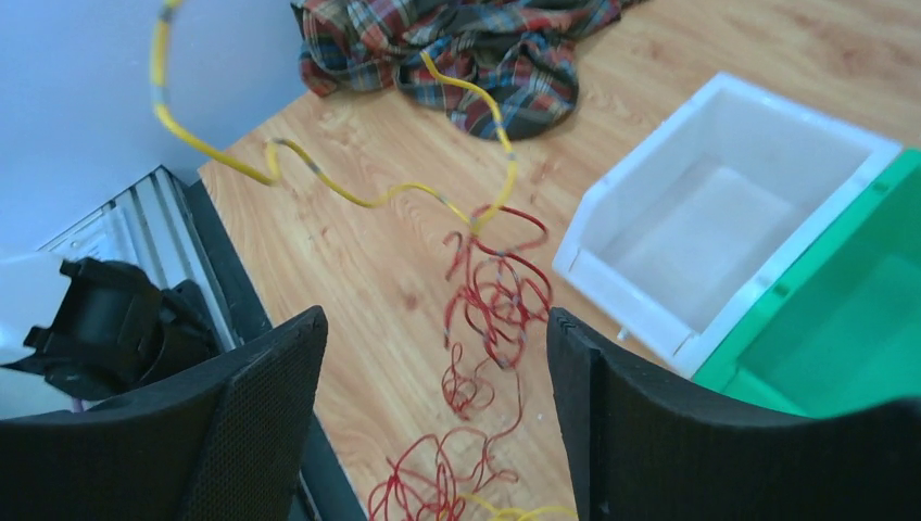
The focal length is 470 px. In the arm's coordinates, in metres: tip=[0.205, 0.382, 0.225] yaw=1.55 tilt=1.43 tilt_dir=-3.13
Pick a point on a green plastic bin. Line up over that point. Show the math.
Green plastic bin: pixel (817, 357)
Where the gripper would land: (525, 442)
Gap right in the image ≈ 0.193 m
Gap up in the image ≈ 0.042 m
Image right, in the arm's axes = (cos(yaw), sin(yaw)) = (cos(1.55), sin(1.55)) = (0.021, 1.000)
Image up, in the arm's axes = (-sin(yaw), cos(yaw)) = (-1.000, 0.021)
Move = gap right · image right + gap up · image up = 0.193 · (0.021, 1.000) + 0.042 · (-1.000, 0.021) = (-0.038, 0.194) m
New position = tip + move = (0.205, 0.382) + (-0.038, 0.194) = (0.167, 0.576) m
Distance to move = √((-0.038)² + 0.194²) = 0.198 m
Already lined up (within 0.02 m)? 0.198 ≥ 0.02, so no
